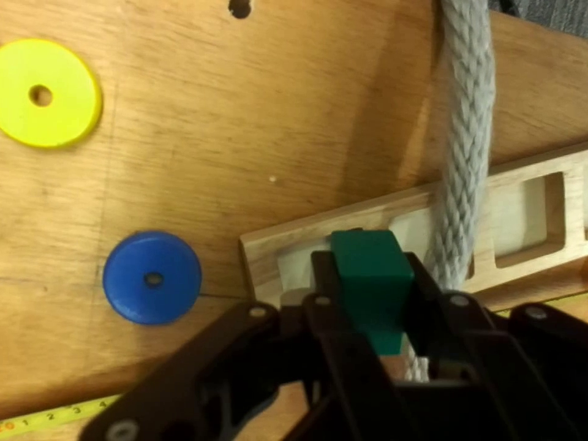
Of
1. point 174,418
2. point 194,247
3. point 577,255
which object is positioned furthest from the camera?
point 577,255

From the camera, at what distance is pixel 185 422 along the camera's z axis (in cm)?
8.4

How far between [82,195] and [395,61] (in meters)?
0.14

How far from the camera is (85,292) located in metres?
0.17

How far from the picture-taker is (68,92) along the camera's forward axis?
0.15m

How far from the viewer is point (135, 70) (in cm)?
16.2

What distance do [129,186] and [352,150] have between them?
0.300 ft

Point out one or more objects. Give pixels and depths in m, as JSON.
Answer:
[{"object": "blue disc", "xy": [152, 298], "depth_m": 0.174}, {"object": "wooden pallet", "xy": [574, 208], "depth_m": 0.214}]

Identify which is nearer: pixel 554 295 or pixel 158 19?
pixel 158 19

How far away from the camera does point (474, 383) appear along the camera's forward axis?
95mm

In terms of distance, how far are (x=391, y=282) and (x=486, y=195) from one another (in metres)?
0.08

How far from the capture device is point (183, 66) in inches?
6.54

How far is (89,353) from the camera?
7.12 inches

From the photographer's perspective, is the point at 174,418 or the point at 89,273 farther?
the point at 89,273

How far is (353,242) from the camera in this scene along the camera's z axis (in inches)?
6.38

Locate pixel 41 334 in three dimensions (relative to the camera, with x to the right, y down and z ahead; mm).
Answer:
(-99, 45, 174)

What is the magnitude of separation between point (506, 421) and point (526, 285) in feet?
0.57

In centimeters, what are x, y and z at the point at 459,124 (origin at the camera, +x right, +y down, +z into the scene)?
(6.4, -3.7, 17.6)
